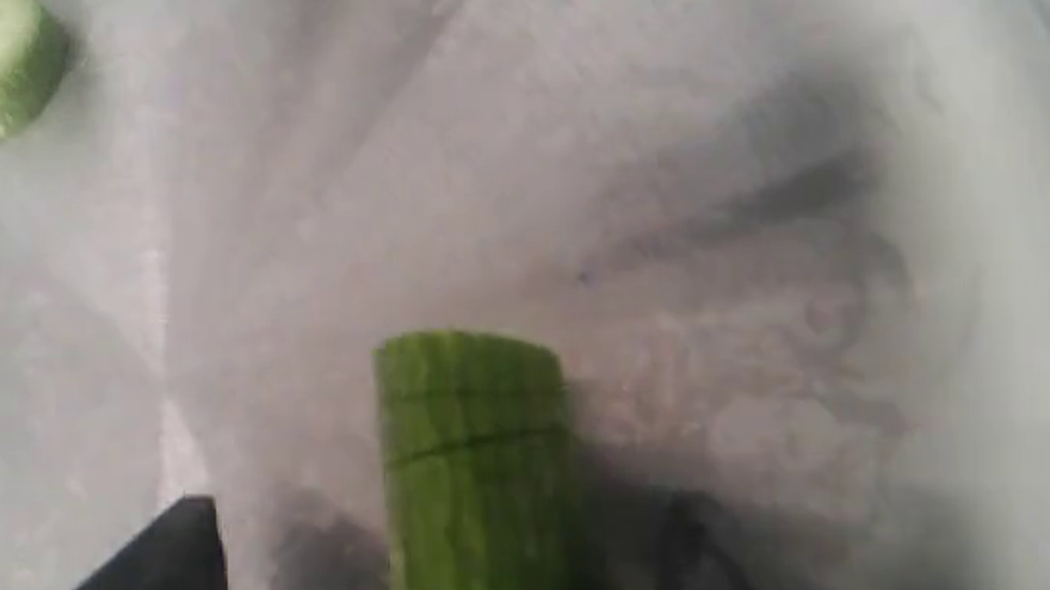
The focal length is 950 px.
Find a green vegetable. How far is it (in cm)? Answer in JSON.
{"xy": [481, 484], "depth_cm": 10.7}
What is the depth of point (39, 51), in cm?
15.7
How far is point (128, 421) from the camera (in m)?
0.149
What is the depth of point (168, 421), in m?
0.147
